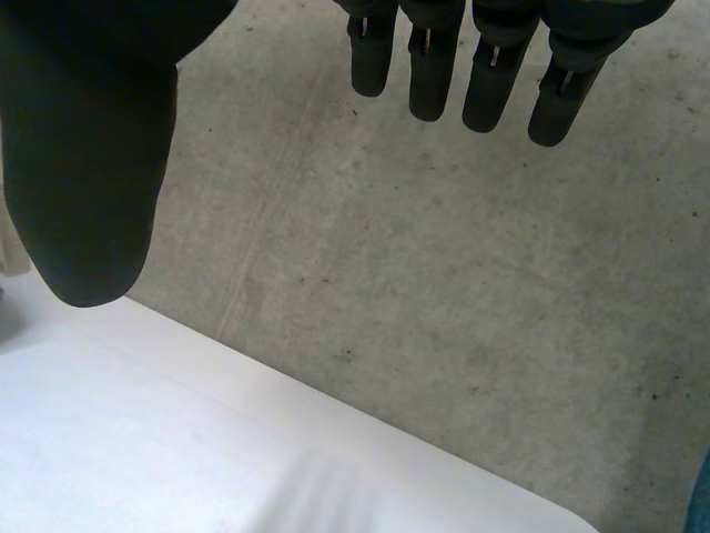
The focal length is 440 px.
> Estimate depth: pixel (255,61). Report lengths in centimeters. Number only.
69.3
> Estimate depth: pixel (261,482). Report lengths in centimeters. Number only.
42.9
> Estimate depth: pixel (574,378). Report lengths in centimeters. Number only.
64.1
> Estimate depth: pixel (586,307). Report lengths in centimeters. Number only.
63.3
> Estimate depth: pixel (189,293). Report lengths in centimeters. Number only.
73.5
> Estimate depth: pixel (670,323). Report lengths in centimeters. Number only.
61.5
